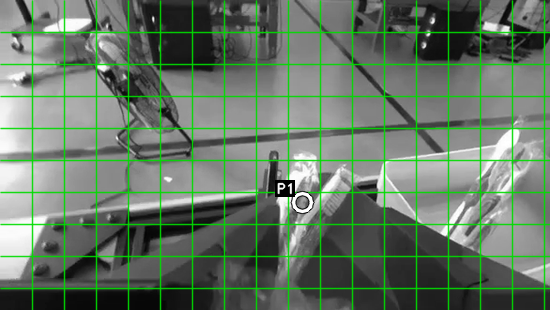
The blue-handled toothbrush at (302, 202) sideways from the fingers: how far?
It comes to 1.0 cm to the left.
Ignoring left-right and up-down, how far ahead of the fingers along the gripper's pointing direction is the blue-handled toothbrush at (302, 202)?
It's 10.0 cm.
